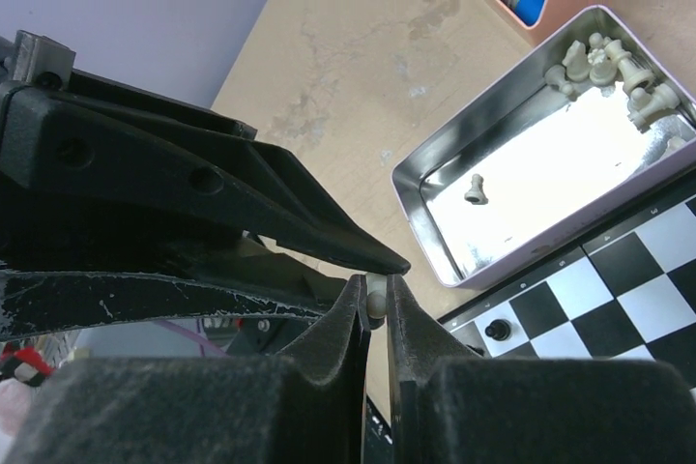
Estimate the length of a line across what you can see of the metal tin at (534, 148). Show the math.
Physical span: about 12.2 cm
Endpoints: (486, 89), (593, 221)
Span in the image = sqrt((593 - 486)^2 + (221 - 89)^2) = 170 px
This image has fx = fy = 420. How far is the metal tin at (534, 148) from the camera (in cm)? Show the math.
Depth = focal length * physical span / span in the image = 420 * 12.2 / 170 = 30.1 cm
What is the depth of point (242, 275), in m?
0.148
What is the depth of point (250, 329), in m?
0.494
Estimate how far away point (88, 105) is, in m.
0.106
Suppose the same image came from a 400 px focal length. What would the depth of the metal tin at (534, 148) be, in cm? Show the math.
Depth = focal length * physical span / span in the image = 400 * 12.2 / 170 = 28.7 cm
